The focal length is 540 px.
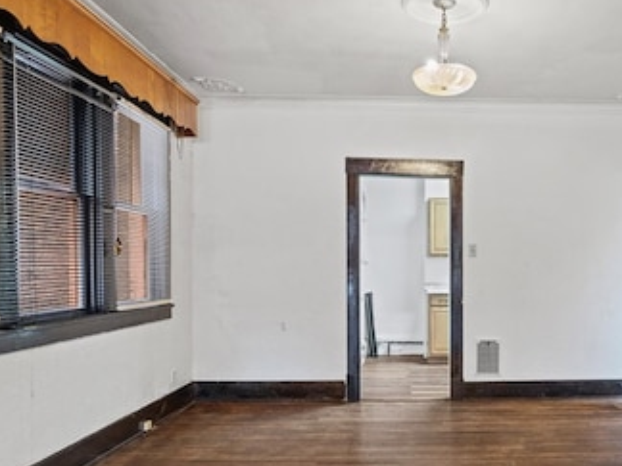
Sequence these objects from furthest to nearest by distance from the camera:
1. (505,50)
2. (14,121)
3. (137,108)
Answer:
(137,108)
(505,50)
(14,121)

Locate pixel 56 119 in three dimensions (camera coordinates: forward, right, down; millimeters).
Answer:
(3380, -1357, -610)

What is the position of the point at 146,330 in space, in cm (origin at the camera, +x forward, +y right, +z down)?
(417, -114, 72)

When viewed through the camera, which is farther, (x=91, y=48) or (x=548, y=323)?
(x=548, y=323)

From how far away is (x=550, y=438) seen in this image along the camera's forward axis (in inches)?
134

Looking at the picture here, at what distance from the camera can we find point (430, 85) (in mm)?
3021

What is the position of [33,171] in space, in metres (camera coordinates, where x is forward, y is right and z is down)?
(3.15, -1.38, -0.30)

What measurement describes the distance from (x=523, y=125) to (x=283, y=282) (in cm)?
258

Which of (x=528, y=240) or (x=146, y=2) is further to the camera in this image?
(x=528, y=240)

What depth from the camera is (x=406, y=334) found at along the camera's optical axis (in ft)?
24.0

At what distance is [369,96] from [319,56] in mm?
971

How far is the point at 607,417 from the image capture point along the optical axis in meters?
3.79

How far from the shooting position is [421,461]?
10.3 feet

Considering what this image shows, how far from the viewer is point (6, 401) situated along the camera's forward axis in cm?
279

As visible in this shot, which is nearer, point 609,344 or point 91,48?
point 91,48

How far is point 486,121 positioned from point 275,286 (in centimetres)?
240

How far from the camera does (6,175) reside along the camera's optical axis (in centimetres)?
291

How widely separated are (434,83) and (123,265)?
2427mm

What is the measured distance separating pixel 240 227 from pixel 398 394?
2.08 metres

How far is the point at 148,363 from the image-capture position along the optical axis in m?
4.18

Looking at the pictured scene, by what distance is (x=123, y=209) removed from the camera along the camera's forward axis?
4.02 m

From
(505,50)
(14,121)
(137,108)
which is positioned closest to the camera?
(14,121)

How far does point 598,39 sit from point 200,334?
153 inches
